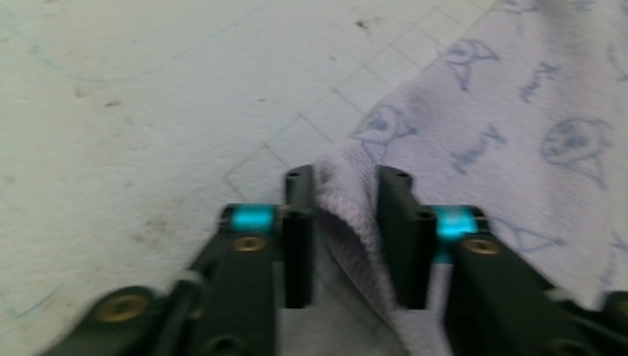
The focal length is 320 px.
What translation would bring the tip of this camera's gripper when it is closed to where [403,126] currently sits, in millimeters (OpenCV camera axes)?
(23, -25, 7)

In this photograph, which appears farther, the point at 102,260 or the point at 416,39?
the point at 416,39

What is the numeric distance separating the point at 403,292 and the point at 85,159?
114 mm

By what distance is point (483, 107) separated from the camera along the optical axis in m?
0.131

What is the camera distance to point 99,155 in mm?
114

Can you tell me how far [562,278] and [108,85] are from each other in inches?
6.78

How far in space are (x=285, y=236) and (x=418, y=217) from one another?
0.101 ft

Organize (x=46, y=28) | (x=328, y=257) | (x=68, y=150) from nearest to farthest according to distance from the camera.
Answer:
(x=328, y=257), (x=68, y=150), (x=46, y=28)

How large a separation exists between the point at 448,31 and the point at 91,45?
6.42 inches

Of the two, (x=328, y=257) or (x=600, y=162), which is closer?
(x=328, y=257)

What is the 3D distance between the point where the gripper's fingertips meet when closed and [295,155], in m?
0.024

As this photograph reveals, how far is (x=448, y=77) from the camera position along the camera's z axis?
0.136 metres

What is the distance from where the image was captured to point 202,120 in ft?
0.405

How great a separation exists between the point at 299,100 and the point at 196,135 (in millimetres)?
43

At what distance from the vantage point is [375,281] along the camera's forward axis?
87 mm

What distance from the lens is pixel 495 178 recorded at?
0.112m

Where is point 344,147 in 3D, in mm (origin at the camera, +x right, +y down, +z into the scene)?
(10, -10, 106)

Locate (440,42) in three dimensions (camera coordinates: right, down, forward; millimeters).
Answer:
(62, -65, 154)

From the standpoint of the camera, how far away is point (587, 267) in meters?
0.098

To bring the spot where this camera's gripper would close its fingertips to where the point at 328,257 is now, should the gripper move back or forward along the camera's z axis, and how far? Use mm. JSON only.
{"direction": "back", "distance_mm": 23}

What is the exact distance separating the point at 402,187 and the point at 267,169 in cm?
5.1

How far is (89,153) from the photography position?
0.114 m

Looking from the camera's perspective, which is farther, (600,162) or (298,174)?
(600,162)

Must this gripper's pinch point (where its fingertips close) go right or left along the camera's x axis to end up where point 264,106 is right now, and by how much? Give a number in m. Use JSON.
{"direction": "left", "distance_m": 0.030}

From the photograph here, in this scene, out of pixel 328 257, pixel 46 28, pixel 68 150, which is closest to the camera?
pixel 328 257

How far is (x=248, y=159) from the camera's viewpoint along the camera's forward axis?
0.119 meters

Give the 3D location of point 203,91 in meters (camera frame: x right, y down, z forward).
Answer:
(-0.044, -0.035, 0.129)
